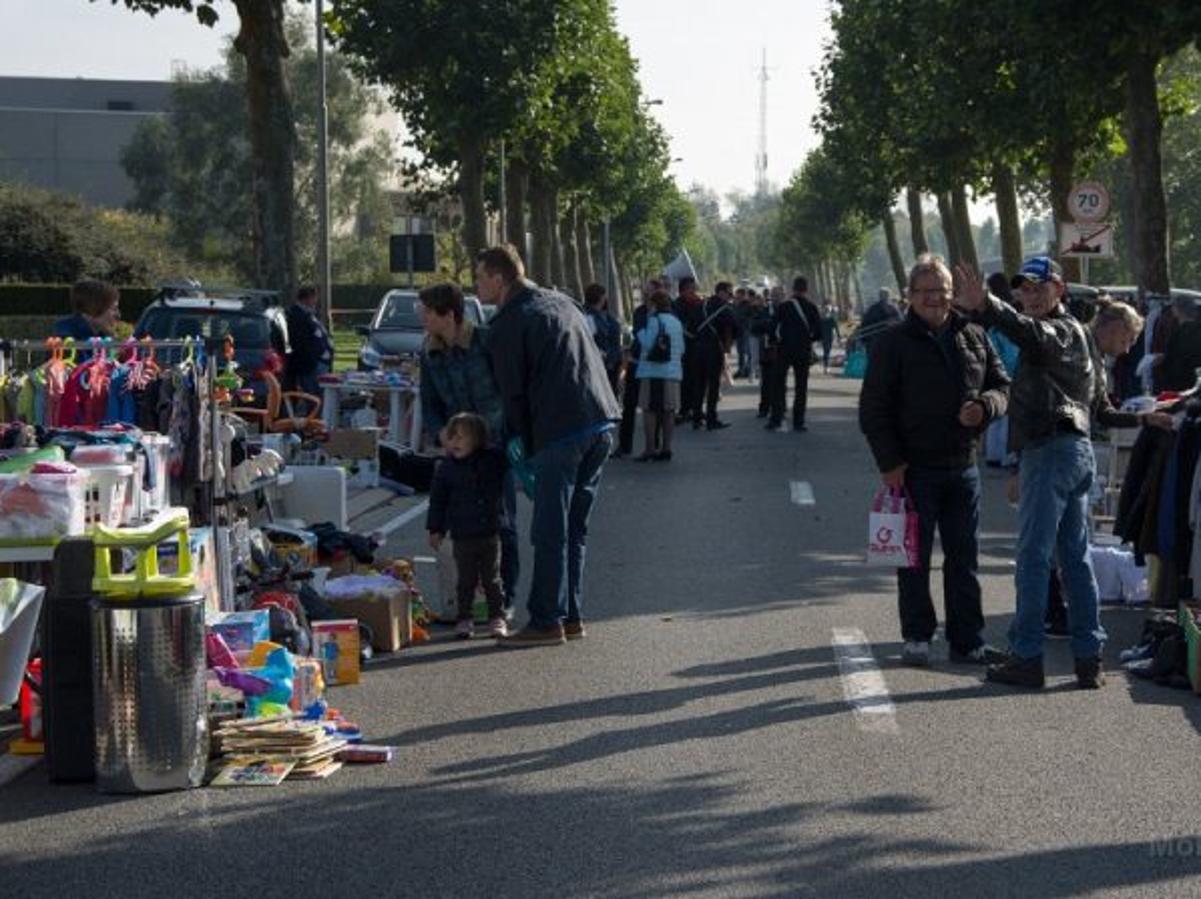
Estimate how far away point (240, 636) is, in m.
8.586
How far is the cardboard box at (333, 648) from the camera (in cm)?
953.9
